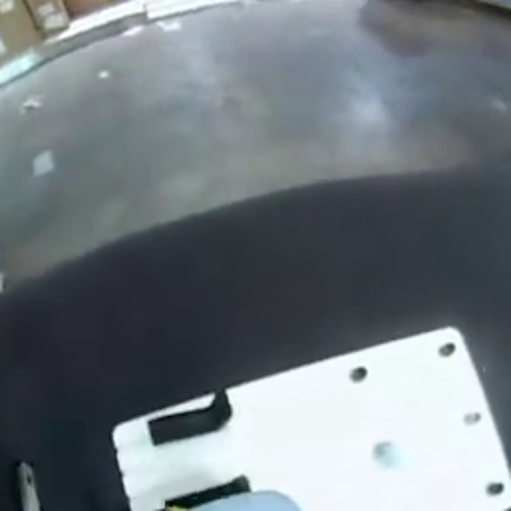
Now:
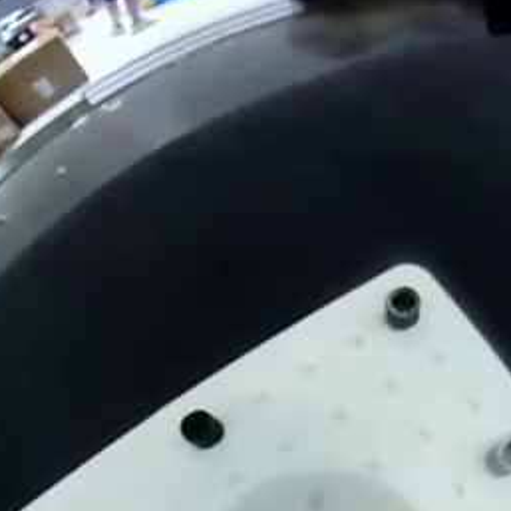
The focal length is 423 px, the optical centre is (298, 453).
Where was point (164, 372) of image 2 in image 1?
[334, 339]
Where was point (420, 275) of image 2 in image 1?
[457, 337]
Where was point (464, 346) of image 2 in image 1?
[466, 371]
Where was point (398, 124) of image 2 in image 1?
[467, 237]
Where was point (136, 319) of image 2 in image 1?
[317, 304]
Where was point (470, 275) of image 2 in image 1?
[476, 340]
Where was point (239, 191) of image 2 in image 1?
[378, 250]
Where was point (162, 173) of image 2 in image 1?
[328, 209]
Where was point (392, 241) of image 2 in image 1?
[448, 312]
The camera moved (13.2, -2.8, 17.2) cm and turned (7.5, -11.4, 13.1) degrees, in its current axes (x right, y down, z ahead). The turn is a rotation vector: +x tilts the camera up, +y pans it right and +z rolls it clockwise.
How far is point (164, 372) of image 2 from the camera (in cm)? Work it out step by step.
Match in image 1: (334, 339)
Lens distortion: too large to triangulate
Estimated depth ≈ 16.1 cm
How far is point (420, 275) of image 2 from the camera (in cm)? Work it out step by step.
Match in image 1: (457, 337)
Lens distortion: too large to triangulate
Estimated depth ≈ 14.3 cm
